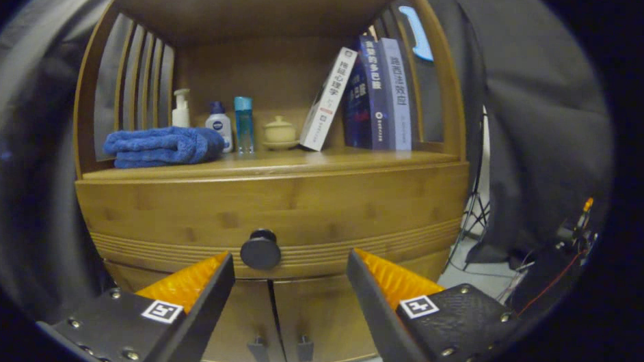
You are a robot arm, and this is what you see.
Which is the more faraway one, the spot at pixel column 428, row 25 or the spot at pixel column 416, row 284?
The spot at pixel column 428, row 25.

I'd like the distance from the camera to the spot at pixel column 424, row 244.
28.4 cm.

Measure the straight-line distance from the spot at pixel column 132, row 113 to the spot at pixel column 138, row 35.
21.6 cm.

Which of these two is further from the camera: the spot at pixel column 132, row 113, the spot at pixel column 383, row 189?
The spot at pixel column 132, row 113.

Find the depth of the spot at pixel column 138, row 35.
24.8 cm.

